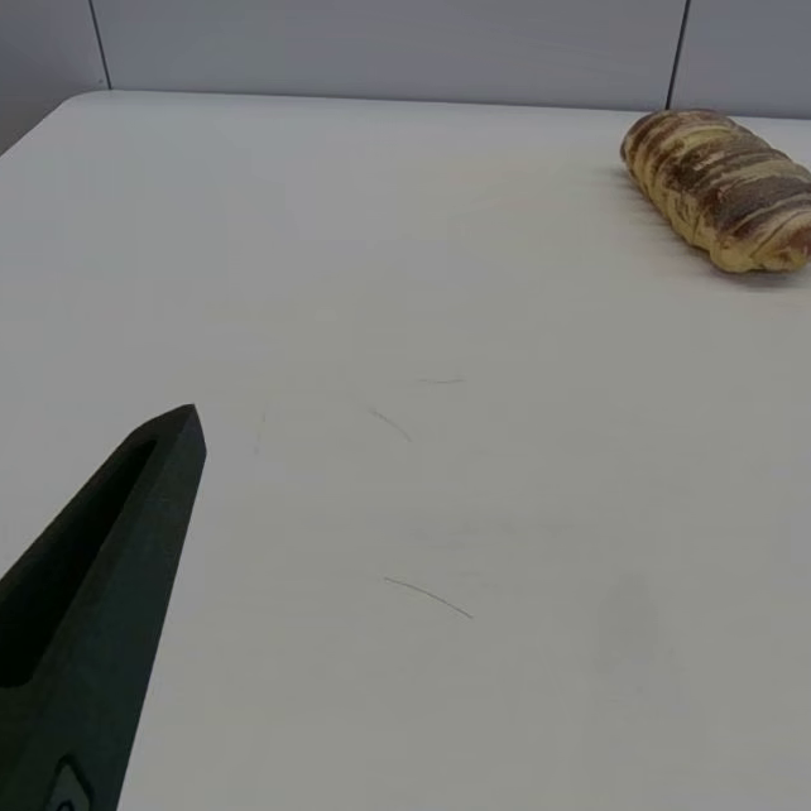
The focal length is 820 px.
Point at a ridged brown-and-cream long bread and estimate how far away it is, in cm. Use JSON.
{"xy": [742, 201], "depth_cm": 39.2}
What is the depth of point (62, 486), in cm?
27.9
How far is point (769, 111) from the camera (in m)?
0.587
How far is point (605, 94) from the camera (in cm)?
58.0
